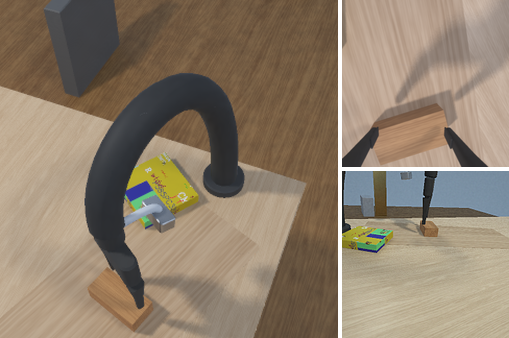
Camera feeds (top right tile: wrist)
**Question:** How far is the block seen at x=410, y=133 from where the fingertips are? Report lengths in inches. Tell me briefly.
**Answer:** Close to 0.7 inches.

